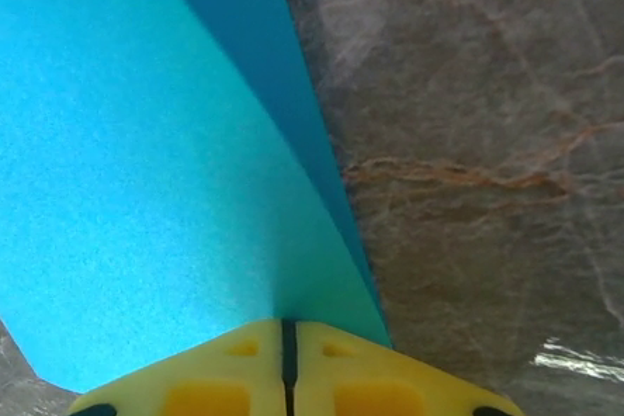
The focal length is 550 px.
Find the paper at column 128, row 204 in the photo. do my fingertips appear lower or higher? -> lower
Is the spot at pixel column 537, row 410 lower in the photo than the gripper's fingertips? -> yes
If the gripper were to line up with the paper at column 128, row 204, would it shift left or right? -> left
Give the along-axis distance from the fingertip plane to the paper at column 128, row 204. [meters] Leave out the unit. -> 0.007
